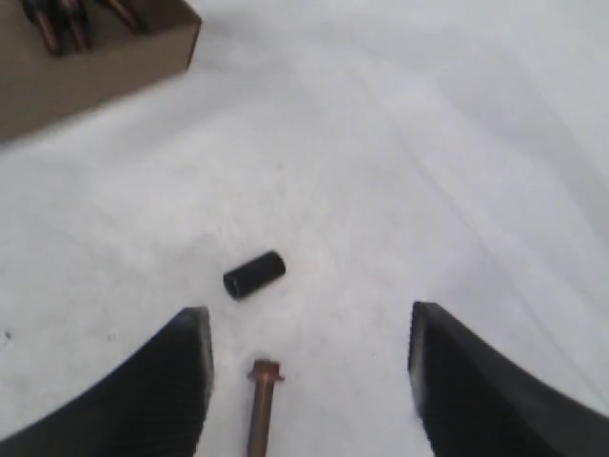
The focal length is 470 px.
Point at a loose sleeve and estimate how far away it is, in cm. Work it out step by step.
Position in the image: (254, 274)
Edges: (247, 262), (261, 287)
Apparent span = sqrt((261 - 247)**2 + (287 - 262)**2) = 29 px
True span ~ 1.9 cm
Distance from the camera = focal length * true span / apparent span = 470 * 1.9 / 29 = 30.8 cm
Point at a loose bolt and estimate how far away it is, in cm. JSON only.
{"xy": [264, 410], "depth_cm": 26.0}
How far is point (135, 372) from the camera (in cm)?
8.5
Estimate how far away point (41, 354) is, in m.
0.231
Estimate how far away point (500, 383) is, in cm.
8.0
